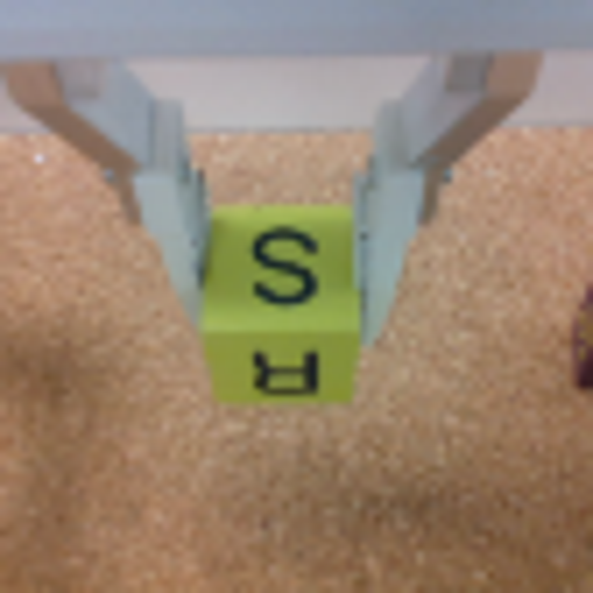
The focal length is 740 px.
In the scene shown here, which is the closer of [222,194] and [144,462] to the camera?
[144,462]

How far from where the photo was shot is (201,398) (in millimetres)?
312

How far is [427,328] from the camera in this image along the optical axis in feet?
1.104

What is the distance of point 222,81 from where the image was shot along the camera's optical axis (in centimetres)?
40.9

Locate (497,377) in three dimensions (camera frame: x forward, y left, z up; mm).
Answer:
(319, -83, -34)

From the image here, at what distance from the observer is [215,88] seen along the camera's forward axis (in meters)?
0.411

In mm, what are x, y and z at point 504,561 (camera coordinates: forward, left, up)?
(270, -72, -95)

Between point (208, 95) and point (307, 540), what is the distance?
0.820 feet

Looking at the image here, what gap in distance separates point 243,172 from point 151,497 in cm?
18.8

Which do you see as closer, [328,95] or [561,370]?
[561,370]

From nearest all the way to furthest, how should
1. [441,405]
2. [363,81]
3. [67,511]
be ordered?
[67,511], [441,405], [363,81]

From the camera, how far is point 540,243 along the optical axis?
370 mm

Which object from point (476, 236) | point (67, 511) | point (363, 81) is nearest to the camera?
point (67, 511)

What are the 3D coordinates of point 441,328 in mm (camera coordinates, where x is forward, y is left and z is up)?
(336, -62, -14)

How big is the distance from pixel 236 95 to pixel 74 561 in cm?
25.8

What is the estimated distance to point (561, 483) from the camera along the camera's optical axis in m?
0.289

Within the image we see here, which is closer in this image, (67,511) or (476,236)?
(67,511)

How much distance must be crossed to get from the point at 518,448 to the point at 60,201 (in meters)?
0.254

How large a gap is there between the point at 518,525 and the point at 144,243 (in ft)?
0.699

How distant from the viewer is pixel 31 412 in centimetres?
30.6

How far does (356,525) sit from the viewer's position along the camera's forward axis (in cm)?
27.8

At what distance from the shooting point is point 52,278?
353 mm

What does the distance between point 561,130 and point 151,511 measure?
0.306 metres
